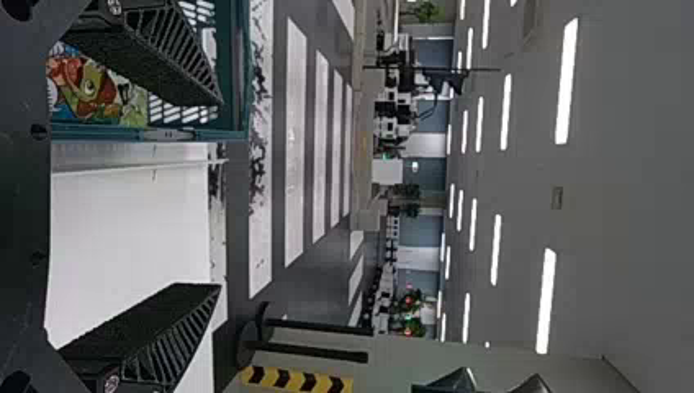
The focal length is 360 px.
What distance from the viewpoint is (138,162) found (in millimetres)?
505

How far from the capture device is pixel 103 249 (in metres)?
0.441

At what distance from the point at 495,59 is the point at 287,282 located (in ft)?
20.262

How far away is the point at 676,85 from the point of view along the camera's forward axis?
217.0 cm

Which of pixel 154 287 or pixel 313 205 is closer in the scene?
pixel 154 287

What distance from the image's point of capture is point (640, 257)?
241.0 cm

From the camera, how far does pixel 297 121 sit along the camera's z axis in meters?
3.438

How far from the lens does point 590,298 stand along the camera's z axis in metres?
3.028

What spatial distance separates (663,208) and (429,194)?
12625mm

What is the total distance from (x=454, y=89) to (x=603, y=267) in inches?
163.51

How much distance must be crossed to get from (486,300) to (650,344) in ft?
15.184

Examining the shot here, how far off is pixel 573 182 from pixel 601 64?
3.557ft

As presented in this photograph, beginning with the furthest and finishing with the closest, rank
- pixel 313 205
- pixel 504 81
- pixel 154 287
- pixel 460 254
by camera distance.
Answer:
1. pixel 460 254
2. pixel 504 81
3. pixel 313 205
4. pixel 154 287

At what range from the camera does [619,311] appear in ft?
8.560

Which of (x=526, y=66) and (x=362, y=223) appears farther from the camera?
(x=362, y=223)

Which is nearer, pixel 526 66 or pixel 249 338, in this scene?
pixel 249 338

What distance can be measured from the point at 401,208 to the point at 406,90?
20.754ft

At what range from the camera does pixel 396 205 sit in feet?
49.864

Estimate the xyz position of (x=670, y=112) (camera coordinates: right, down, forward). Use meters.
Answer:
(2.028, -0.520, 2.209)

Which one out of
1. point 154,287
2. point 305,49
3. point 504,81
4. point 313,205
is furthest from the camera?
point 504,81

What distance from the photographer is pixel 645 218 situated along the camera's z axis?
7.812 ft

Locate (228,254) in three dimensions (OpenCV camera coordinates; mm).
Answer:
(-756, 381, 2256)

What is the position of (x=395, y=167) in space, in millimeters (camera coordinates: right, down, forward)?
(1220, -686, 9034)
